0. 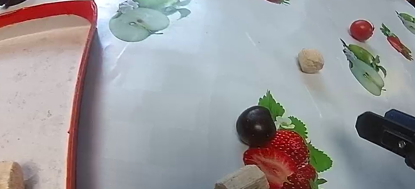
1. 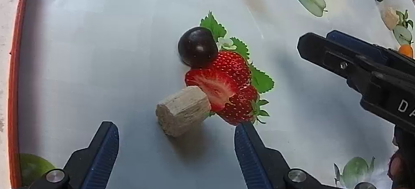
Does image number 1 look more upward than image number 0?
No.
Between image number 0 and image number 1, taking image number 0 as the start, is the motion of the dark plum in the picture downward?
No.
